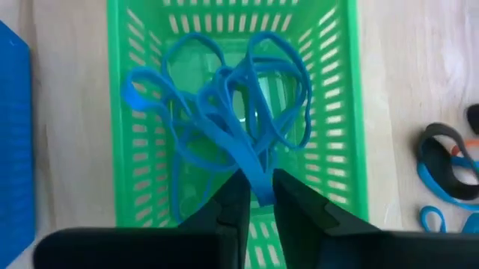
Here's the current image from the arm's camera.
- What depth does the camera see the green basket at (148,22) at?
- Roughly 13.3 cm.
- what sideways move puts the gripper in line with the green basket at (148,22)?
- 6.2 cm to the left.
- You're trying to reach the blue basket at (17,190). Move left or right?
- Left.
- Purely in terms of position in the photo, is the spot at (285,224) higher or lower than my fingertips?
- Lower.
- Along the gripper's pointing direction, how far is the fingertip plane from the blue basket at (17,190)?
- Roughly 1.9 cm.
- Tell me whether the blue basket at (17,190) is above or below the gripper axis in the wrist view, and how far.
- 2.1 cm down.
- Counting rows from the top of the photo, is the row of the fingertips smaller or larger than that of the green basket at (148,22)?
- Larger.
